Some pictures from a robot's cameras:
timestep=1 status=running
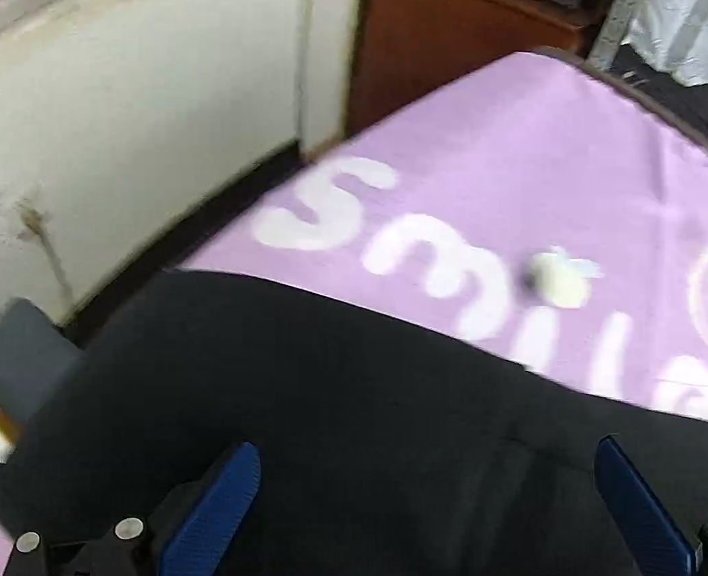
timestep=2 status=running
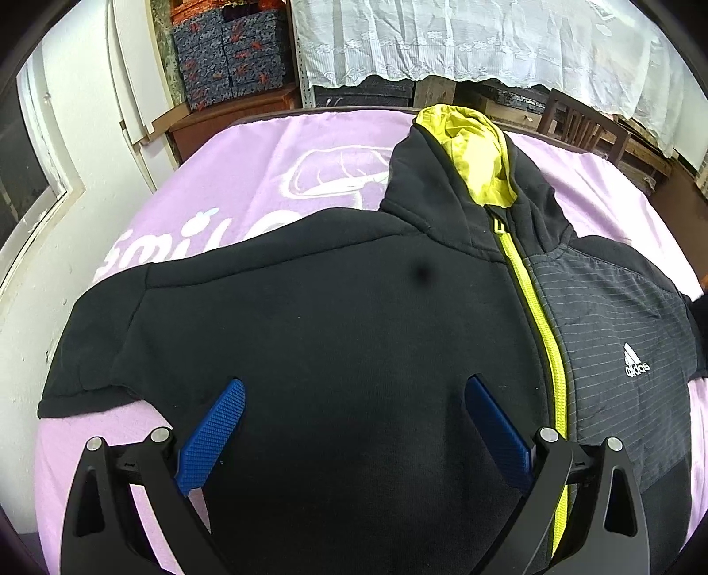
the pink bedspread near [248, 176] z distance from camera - 26 centimetres.
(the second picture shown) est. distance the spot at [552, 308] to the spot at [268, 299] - 17 centimetres.
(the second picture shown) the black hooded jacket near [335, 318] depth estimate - 14 centimetres.
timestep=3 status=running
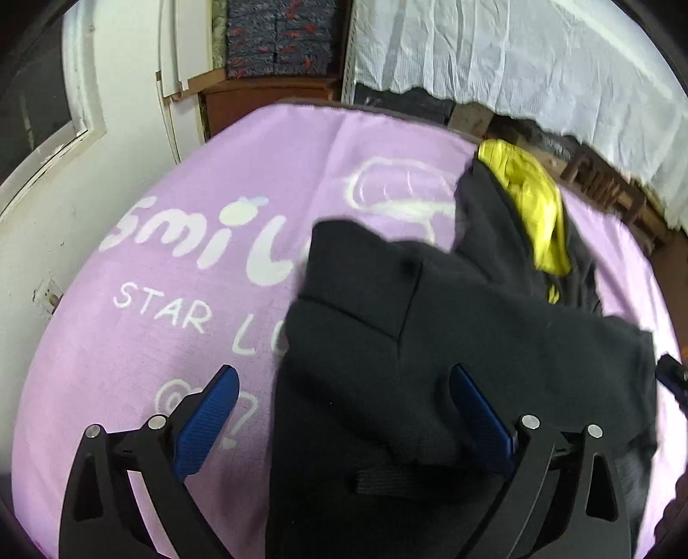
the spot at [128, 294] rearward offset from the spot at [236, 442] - 4 centimetres.
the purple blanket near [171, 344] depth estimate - 13 centimetres.
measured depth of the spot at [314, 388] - 10 centimetres.
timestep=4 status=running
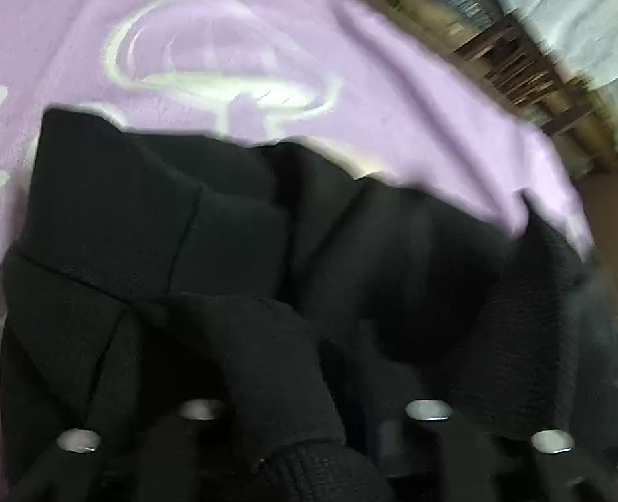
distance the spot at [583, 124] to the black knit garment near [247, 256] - 150 centimetres.
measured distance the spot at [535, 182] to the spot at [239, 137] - 44 centimetres.
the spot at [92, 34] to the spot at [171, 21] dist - 6 centimetres.
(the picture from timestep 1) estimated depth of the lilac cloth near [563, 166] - 23 centimetres.
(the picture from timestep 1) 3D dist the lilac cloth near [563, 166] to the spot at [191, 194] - 101 centimetres.
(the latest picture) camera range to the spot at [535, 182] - 49 centimetres.
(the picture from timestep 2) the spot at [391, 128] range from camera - 33 centimetres.
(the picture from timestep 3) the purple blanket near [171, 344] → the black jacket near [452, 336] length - 15 centimetres.
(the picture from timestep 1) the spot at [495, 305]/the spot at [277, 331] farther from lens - The spot at [495, 305].
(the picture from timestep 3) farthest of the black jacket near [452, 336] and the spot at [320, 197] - The spot at [320, 197].
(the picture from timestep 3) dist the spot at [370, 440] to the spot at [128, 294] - 18 centimetres.
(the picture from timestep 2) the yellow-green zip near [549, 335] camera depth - 13 centimetres.
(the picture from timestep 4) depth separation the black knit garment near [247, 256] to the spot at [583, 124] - 103 centimetres.
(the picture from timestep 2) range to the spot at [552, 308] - 14 centimetres.
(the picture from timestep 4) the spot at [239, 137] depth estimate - 21 centimetres.
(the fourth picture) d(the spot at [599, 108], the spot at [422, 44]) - 111 centimetres.
